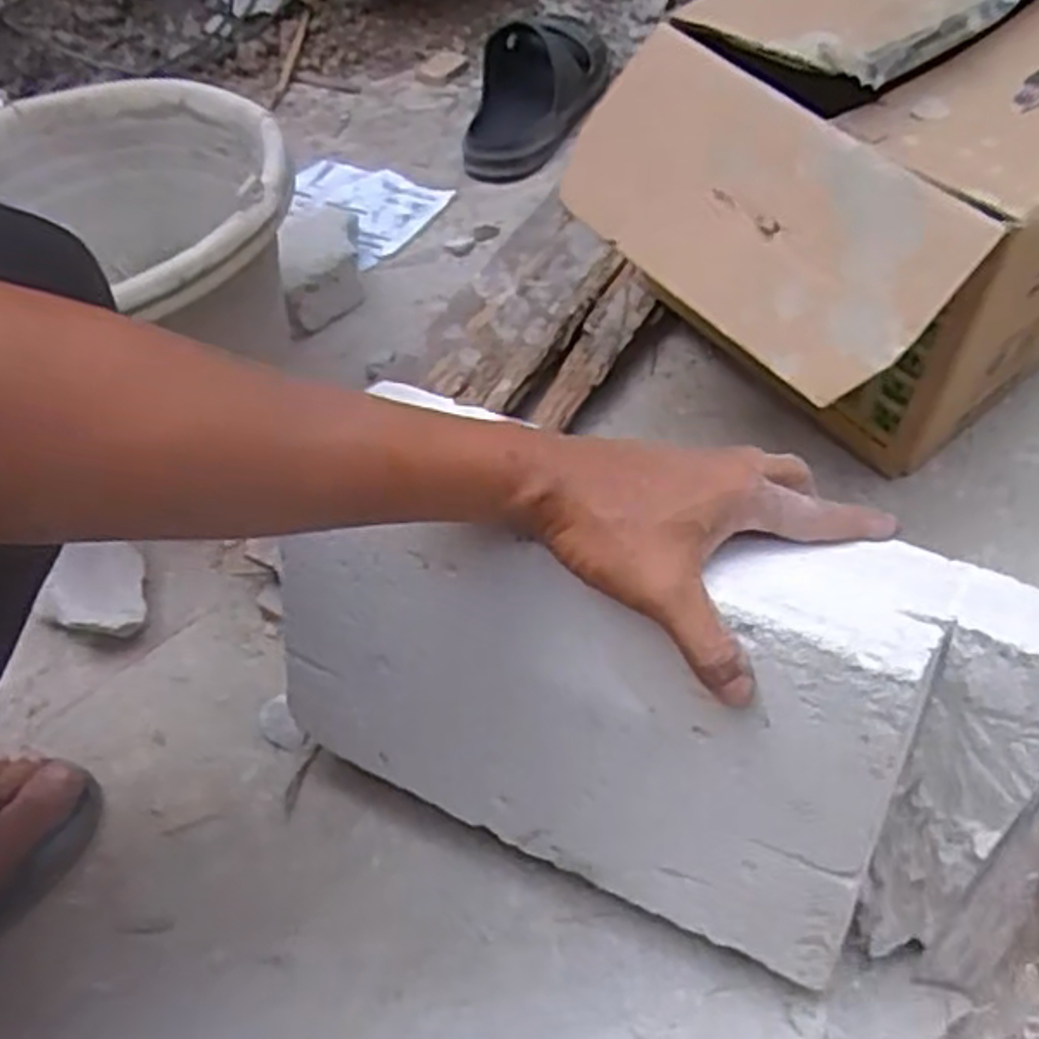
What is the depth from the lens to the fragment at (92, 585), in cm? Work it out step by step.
Edge pixels: (36, 609), (148, 609)
True size across the line of sight ≈ 7.7 cm
Size in pixels = 148 − 36 = 112 px
Focal length ≈ 1050 px
Depth = focal length × true size / size in pixels = 1050 × 7.7 / 112 = 72.2 cm
